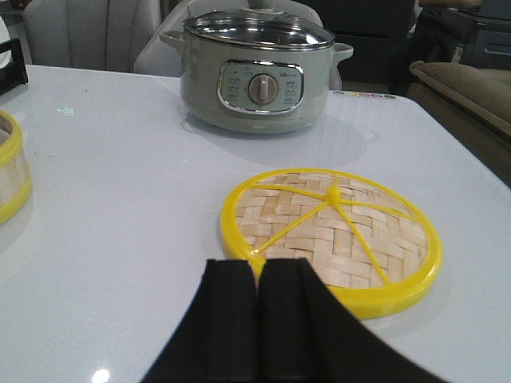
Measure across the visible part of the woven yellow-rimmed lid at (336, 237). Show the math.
Physical size ≈ 21.2 cm
Edge pixels: (229, 195), (435, 277)
Size in the image = √((435 - 229)² + (277 - 195)²) = 222 px
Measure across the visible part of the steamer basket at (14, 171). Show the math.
Physical size ≈ 9.8 cm
Edge pixels: (15, 121), (15, 212)
Size in the image = 212 - 121 = 91 px
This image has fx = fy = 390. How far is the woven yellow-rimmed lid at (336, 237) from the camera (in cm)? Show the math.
Depth = focal length · physical size / size in the image = 390 · 21.2 / 222 = 37.2 cm
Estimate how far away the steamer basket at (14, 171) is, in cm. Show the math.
Depth = focal length · physical size / size in the image = 390 · 9.8 / 91 = 42.0 cm
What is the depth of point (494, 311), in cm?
34.2
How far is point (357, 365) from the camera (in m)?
0.068
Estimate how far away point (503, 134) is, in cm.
111.1
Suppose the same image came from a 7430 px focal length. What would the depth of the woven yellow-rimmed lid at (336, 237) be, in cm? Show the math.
Depth = focal length · physical size / size in the image = 7430 · 21.2 / 222 = 709.5 cm
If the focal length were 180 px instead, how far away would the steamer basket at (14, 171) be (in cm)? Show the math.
Depth = focal length · physical size / size in the image = 180 · 9.8 / 91 = 19.4 cm
